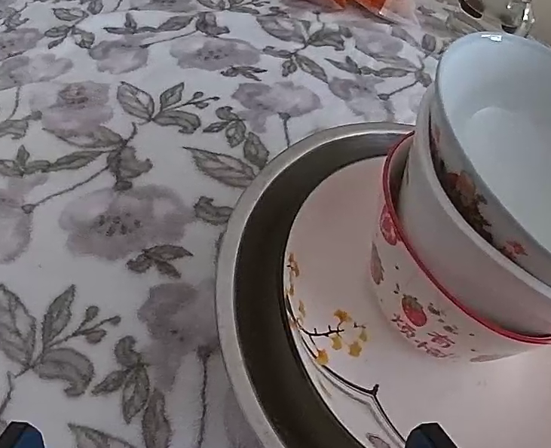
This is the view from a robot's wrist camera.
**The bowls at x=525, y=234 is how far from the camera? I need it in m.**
0.119 m

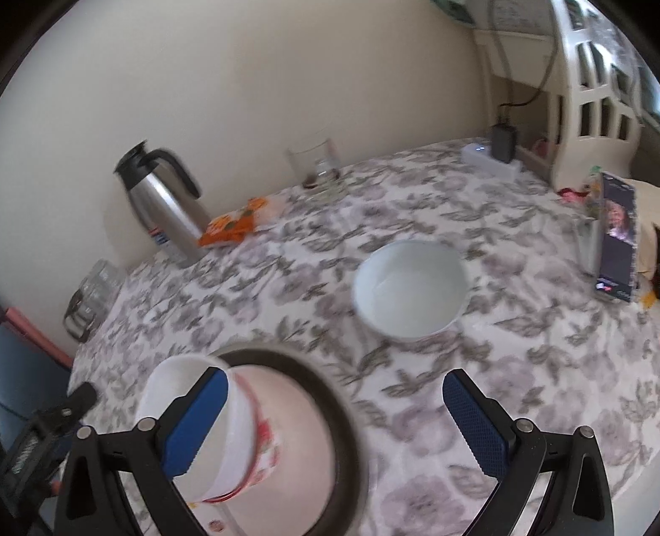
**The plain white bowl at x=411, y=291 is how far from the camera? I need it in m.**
0.268 m

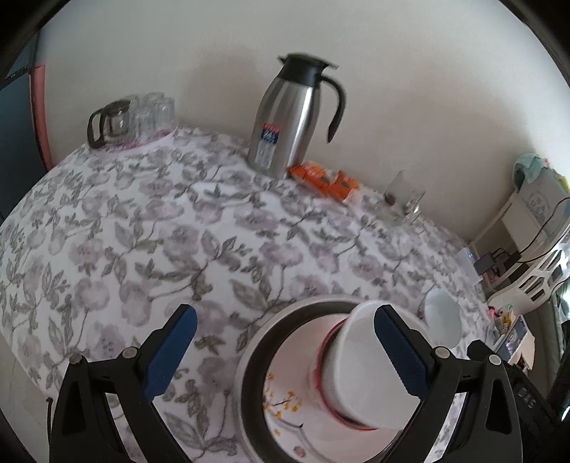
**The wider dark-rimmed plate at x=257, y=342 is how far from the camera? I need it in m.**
0.189 m

